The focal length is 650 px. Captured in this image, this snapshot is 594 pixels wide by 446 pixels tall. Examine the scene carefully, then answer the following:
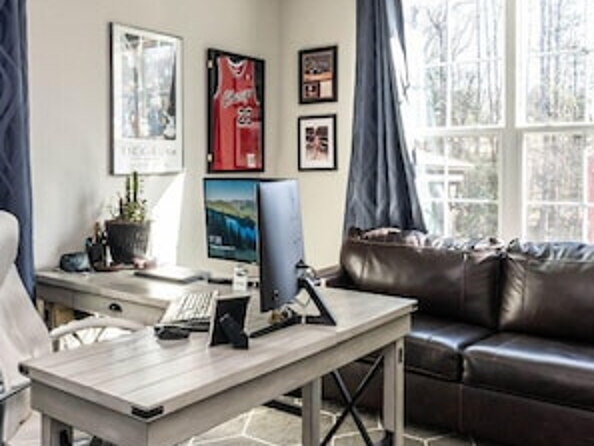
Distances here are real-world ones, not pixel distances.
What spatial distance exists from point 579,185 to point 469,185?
2.03ft

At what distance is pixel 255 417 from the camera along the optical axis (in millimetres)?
3374

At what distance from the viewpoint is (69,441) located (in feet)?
5.64

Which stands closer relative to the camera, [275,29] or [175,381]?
[175,381]

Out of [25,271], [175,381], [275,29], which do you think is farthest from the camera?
[275,29]

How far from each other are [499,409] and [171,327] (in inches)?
65.8

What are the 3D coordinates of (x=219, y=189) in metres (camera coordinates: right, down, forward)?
(-0.28, -0.13, 2.29)

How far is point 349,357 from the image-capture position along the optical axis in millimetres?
2217

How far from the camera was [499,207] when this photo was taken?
4.04 metres

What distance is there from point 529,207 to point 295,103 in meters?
1.72

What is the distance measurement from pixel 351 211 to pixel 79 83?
1937mm

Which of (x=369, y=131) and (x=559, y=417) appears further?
(x=369, y=131)

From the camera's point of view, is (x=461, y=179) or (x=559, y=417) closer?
(x=559, y=417)

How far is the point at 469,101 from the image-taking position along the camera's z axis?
4093mm

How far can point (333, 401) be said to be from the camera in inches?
140

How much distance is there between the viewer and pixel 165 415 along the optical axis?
57.6 inches

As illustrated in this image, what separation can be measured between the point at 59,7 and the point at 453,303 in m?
2.54

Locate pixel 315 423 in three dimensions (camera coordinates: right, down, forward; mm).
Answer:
(60, 783, 2700)

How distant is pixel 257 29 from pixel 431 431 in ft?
9.10

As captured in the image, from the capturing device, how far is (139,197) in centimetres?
351

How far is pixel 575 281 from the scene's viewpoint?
330cm

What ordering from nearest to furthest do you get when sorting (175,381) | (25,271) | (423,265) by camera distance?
(175,381), (25,271), (423,265)

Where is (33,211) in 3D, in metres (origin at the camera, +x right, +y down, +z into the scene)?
(-1.23, -0.06, 2.92)
